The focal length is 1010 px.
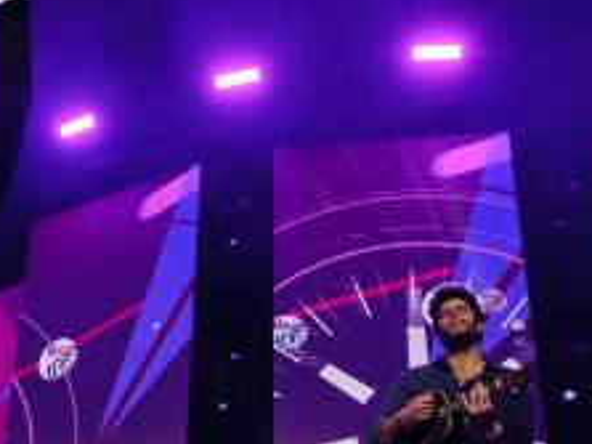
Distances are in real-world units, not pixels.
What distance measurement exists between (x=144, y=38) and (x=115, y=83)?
56cm

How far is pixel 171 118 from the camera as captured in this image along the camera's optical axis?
26.5ft

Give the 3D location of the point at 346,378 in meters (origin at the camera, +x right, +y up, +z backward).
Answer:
(0.32, -1.02, -6.64)

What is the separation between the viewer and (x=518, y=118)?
8.01 metres

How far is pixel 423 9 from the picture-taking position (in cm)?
752

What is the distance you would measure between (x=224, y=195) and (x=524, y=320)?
2350mm

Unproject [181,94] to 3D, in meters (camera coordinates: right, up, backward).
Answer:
(-0.89, 0.97, -7.92)

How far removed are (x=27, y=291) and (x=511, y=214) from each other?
3.54 meters

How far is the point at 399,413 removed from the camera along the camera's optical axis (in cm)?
403

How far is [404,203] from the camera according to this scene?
23.8 feet

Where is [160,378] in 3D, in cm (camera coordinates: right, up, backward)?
(-92, -106, -679)

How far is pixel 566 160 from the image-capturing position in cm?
774

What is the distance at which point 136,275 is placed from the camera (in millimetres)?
7267

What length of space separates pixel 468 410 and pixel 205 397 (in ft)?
10.0

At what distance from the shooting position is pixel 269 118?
26.4ft

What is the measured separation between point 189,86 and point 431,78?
1797 mm

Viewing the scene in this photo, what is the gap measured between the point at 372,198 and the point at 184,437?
214 cm

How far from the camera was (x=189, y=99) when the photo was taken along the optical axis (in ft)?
26.1
